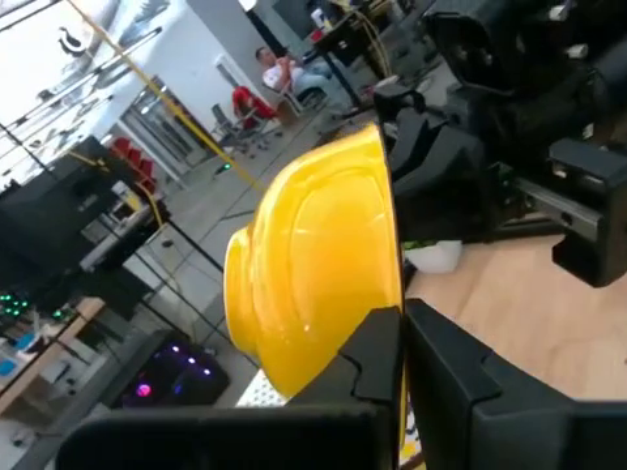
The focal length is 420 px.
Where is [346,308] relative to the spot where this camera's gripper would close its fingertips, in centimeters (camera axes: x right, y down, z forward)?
(-1.2, -0.1, 0.3)

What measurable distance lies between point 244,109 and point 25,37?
239.9 cm

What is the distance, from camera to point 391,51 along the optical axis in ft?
13.873

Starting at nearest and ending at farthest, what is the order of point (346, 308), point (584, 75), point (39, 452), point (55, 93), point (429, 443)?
1. point (429, 443)
2. point (346, 308)
3. point (584, 75)
4. point (39, 452)
5. point (55, 93)

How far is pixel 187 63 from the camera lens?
5.667 metres

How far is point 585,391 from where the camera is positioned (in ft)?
1.302

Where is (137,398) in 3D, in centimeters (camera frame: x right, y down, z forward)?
(-94.1, 88.5, 236.4)

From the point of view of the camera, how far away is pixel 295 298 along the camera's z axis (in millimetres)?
118

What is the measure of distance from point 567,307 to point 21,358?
272.2 centimetres

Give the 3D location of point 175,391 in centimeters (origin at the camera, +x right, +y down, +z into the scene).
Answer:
(-77.5, 88.7, 247.1)

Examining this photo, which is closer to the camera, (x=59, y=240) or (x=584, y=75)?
(x=584, y=75)

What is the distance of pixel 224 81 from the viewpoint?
5773 mm

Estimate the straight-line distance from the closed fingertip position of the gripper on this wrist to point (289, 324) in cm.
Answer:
3.0

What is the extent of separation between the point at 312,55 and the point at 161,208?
102.36 inches

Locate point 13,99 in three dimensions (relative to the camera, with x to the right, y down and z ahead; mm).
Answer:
(-2861, -1299, 4344)

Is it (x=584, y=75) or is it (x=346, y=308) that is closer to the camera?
(x=346, y=308)

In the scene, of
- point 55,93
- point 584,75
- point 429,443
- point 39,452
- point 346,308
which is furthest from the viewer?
point 55,93

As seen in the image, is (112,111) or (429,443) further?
(112,111)

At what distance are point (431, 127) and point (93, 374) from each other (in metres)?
2.965

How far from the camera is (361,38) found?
4137mm

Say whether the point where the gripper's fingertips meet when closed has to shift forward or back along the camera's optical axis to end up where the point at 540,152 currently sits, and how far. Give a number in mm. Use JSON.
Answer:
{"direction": "forward", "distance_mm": 81}

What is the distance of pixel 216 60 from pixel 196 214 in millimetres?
2259

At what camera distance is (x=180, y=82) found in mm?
5715

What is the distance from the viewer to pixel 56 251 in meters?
2.450

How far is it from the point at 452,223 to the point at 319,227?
0.108m

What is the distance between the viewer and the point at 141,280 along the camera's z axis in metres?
2.904

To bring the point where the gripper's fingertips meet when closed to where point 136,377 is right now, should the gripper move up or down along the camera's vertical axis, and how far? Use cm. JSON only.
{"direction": "down", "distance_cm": 75.8}
